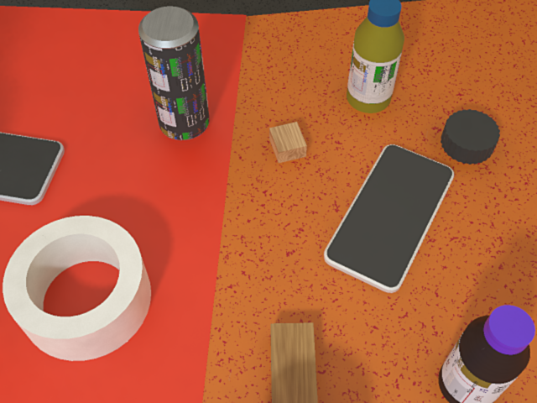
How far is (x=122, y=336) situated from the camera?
0.54m

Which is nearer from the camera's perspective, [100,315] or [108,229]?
[100,315]

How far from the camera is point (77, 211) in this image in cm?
62.4

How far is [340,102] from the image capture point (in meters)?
0.70

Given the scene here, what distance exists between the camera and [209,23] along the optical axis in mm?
769

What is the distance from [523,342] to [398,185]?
0.767 feet

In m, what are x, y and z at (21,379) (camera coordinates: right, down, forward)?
(-0.202, 0.146, 0.533)

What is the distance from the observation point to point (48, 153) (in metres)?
0.65

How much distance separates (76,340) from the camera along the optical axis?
508mm

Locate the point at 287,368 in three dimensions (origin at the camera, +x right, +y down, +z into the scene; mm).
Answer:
(15, 133, 517)

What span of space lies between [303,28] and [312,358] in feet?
1.34

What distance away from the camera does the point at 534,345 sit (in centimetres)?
54.9

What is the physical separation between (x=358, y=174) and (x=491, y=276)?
158 millimetres

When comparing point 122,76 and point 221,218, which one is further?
point 122,76

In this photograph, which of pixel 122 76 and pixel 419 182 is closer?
pixel 419 182

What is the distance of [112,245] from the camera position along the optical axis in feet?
1.80

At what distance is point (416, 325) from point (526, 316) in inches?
5.27

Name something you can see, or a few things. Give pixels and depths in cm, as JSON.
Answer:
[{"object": "bottle", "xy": [376, 57], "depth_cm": 62.6}, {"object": "block", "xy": [288, 142], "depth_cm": 64.8}]
